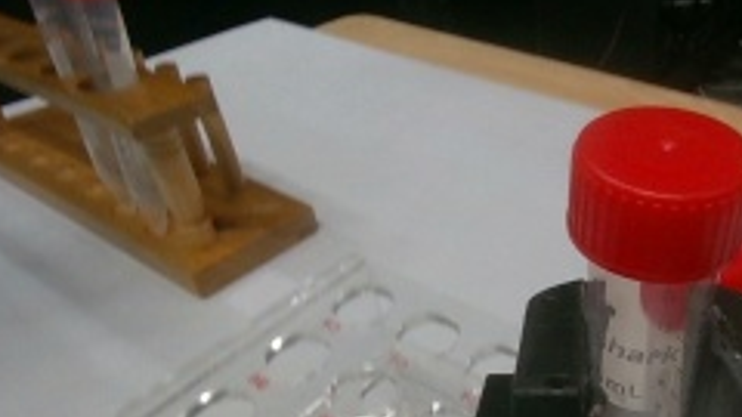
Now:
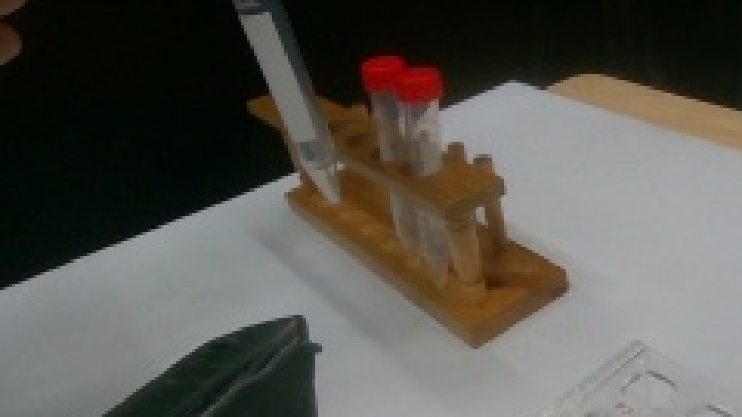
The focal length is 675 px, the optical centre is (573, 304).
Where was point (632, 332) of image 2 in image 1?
[388, 268]
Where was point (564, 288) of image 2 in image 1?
[312, 228]
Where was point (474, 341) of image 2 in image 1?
[200, 289]
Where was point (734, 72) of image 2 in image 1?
[532, 33]
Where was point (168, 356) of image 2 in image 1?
out of view
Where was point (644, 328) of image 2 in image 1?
[402, 264]
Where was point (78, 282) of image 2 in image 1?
out of view
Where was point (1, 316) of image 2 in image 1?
out of view
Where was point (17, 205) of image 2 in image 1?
out of view
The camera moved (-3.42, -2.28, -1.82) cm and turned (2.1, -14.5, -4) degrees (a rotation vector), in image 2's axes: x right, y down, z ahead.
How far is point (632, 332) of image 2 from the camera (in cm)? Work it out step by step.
In image 1: (388, 268)
Lens distortion: small
Corrected for the turn = (388, 268) rotated by (-2.1, 14.5, 4) degrees = (565, 287)
Shift in x = 565 - 632 = -67 px
Pixels from centre = 565 - 573 = -8 px
Depth = (focal length × move right - pixels from centre × move ahead) / shift = (675 × (-3.42) - (-8) × (-1.82)) / (-67) = (-2308.5 - 14.56) / (-67) = -2323.06 / (-67) = 34.7 cm
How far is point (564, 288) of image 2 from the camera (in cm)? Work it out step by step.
In image 1: (312, 228)
Lens distortion: small
Corrected for the turn = (312, 228) rotated by (-2.1, 14.5, 4) degrees = (499, 246)
Shift in x = 499 - 564 = -65 px
Pixels from centre = 499 - 573 = -74 px
Depth = (focal length × move right - pixels from centre × move ahead) / shift = (675 × (-3.42) - (-74) × (-1.82)) / (-65) = (-2308.5 - 134.68) / (-65) = -2443.18 / (-65) = 37.6 cm
